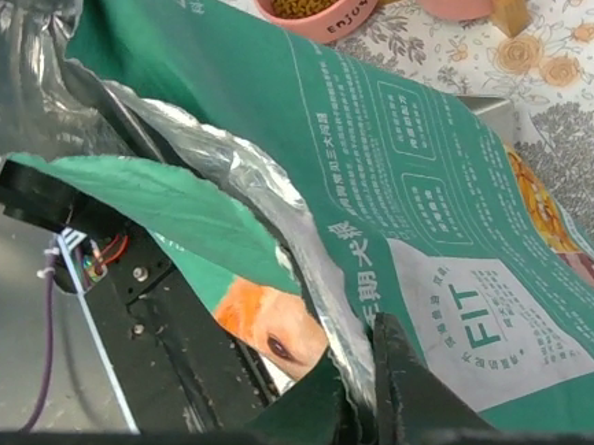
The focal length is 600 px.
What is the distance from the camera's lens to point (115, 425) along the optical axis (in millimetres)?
568

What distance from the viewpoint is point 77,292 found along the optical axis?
65.1 centimetres

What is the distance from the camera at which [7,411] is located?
64.4cm

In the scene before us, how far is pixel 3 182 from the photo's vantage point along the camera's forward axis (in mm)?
512

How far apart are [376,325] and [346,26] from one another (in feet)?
1.571

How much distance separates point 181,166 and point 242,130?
0.026 metres

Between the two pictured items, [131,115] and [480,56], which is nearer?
[131,115]

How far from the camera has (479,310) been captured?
0.185m

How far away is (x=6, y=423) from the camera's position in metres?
0.638

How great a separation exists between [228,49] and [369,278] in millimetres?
82

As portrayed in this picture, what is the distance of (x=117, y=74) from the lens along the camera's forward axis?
15.5 centimetres

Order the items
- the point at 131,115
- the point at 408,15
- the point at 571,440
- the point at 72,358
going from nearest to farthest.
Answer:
the point at 571,440, the point at 131,115, the point at 408,15, the point at 72,358

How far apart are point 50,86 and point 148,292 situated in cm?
46.0

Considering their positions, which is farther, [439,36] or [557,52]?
[439,36]

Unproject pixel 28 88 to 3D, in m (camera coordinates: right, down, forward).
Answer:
(-0.066, -0.033, 0.158)

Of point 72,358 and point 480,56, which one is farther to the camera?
point 72,358

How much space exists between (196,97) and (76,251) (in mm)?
566

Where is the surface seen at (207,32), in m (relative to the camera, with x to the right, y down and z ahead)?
(-0.025, -0.056, 0.182)

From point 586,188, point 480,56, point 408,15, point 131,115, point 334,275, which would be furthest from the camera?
point 408,15

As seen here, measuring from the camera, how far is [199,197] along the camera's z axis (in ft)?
0.441

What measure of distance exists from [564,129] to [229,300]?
0.349 m

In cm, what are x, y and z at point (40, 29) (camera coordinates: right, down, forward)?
(-6.2, -4.7, 15.6)

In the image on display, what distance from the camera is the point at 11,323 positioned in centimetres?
68.4
